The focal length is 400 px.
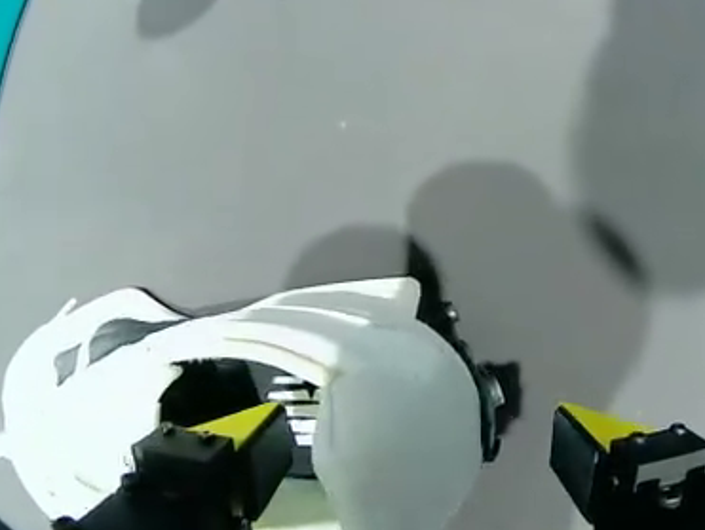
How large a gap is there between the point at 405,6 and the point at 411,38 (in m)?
0.02

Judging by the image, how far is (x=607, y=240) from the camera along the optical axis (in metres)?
0.16

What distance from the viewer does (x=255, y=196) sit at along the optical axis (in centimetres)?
19.6

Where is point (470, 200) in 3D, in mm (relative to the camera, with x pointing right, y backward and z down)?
(53, -177, -30)

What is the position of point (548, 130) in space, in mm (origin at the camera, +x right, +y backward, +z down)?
(92, -169, -66)

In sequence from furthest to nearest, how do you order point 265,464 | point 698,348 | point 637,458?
point 698,348, point 265,464, point 637,458

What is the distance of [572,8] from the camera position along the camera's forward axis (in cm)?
16.4

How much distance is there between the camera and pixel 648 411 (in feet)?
0.52

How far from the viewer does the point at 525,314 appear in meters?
0.17

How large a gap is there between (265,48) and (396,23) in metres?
0.07

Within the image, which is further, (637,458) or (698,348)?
(698,348)

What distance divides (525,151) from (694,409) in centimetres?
17.4

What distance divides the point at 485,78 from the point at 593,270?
0.11 m

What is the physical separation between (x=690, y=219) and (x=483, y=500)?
0.19 metres

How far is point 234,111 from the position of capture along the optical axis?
19.9 cm

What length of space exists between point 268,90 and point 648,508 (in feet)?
0.73

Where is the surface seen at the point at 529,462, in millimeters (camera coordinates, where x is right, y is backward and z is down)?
(84, -171, 101)

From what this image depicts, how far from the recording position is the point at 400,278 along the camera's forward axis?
0.18 metres

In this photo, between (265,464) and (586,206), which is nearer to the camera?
(265,464)

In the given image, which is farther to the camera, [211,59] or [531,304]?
[211,59]

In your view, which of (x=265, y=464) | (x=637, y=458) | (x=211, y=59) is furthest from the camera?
(x=211, y=59)

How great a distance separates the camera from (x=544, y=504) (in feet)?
0.55

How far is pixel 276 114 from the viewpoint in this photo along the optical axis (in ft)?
0.64
